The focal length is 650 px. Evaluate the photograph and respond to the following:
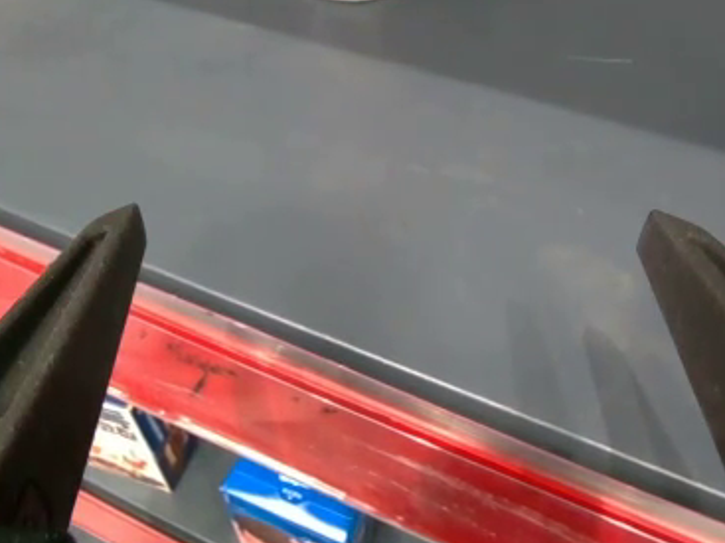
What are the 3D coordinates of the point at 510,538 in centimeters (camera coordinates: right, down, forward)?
(3.6, 6.6, 16.3)

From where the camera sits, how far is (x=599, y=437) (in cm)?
15.3

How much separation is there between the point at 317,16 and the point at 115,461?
15.78 inches

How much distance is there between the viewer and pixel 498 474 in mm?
153

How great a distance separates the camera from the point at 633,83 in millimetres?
228

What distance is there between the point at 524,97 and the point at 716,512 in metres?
0.141

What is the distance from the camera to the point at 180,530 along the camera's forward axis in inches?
20.16

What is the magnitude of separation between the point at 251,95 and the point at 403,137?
57 mm

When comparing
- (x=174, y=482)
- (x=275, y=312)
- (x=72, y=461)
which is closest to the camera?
(x=72, y=461)

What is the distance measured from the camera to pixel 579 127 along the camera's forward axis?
0.707ft

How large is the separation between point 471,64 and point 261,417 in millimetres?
146

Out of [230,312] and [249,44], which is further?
[249,44]

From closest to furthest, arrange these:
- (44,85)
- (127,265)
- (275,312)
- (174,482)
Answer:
(127,265)
(275,312)
(44,85)
(174,482)

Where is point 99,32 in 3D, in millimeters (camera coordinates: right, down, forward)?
(-103, -94, 246)

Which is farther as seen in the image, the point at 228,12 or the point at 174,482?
the point at 174,482

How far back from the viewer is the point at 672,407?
158 mm

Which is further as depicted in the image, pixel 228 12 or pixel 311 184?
pixel 228 12

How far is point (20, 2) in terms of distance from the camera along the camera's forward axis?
25.7cm

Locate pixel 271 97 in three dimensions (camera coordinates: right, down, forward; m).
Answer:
(-0.032, -0.062, 0.226)

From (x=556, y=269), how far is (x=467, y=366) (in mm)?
41

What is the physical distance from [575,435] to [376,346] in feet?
0.171

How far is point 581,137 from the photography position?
0.696 feet

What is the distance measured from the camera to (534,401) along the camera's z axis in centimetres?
15.9
